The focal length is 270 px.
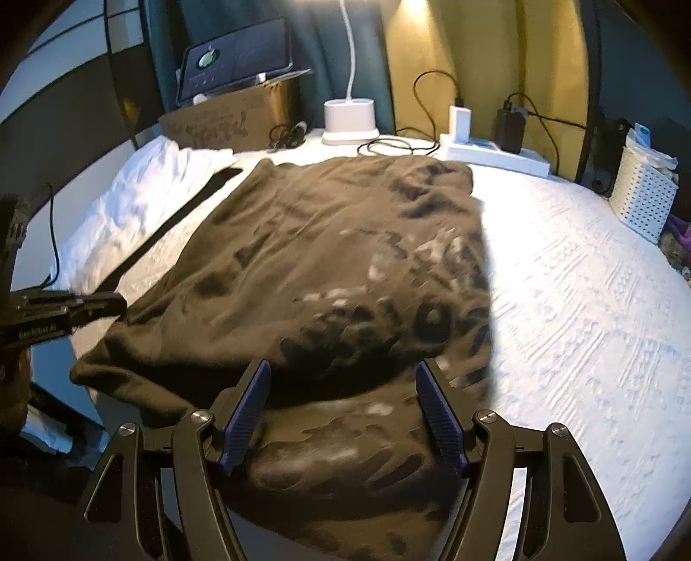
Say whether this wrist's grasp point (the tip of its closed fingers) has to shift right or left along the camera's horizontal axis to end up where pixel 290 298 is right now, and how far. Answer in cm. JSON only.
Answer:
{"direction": "left", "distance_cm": 3.3}

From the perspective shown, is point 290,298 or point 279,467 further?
point 290,298

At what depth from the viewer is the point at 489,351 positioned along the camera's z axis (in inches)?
5.28

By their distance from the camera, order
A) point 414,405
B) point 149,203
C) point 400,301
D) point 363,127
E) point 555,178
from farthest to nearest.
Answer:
point 363,127, point 555,178, point 149,203, point 400,301, point 414,405

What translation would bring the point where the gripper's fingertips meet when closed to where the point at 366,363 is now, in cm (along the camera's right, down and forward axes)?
(1.1, -0.1, 0.4)

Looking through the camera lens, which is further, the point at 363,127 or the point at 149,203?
the point at 363,127

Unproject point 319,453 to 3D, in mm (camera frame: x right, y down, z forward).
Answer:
(-10, 65, 95)

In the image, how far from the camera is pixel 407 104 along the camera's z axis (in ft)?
1.25

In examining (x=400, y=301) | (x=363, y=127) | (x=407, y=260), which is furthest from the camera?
(x=363, y=127)

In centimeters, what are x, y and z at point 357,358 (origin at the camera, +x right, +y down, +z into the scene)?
(0.7, 3.3, 13.3)

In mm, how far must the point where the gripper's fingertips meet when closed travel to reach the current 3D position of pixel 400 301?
50

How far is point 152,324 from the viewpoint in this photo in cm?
14.6

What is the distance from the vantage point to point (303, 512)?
0.09 metres

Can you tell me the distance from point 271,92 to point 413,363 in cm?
46.9

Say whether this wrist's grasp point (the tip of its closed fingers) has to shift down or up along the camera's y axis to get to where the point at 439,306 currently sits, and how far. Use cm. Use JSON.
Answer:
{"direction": "up", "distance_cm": 3.0}

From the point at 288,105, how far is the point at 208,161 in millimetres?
204

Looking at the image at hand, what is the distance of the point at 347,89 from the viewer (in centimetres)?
38.9

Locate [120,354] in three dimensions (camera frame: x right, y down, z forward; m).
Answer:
(-0.137, 0.037, 0.117)

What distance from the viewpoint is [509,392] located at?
0.13 meters

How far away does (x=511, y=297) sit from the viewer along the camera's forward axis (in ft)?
0.56

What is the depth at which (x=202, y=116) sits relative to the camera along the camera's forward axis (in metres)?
0.37

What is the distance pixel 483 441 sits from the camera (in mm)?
64

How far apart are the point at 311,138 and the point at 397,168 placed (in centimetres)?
28.5

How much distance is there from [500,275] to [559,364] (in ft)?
0.28

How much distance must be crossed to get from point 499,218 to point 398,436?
9.66 inches

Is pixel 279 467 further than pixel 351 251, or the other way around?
pixel 351 251

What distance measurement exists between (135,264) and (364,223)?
0.27 m
